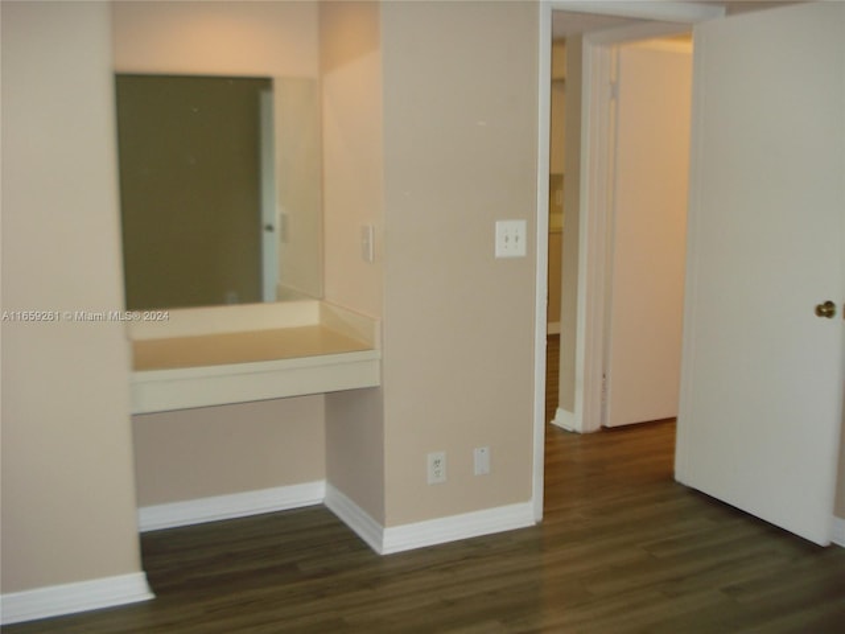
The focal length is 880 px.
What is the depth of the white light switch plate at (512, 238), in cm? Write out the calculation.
Endpoints: (510, 219), (510, 257)
Actual span ≈ 13.5 cm
Span in pixels = 257 - 219 = 38 px
Depth = focal length × actual span / span in pixels = 880 × 13.5 / 38 = 312.6 cm
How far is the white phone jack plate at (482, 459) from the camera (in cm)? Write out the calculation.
Endpoints: (481, 447), (481, 475)
Actual span ≈ 10.3 cm
Span in pixels = 475 - 447 = 28 px
Depth = focal length × actual span / span in pixels = 880 × 10.3 / 28 = 323.7 cm
